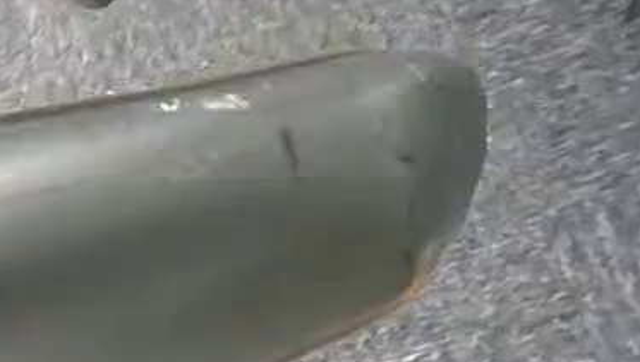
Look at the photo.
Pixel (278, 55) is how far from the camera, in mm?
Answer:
733 mm
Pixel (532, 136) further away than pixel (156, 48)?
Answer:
Nope
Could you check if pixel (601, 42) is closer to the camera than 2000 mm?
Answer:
Yep
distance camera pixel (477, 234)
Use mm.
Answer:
642 mm
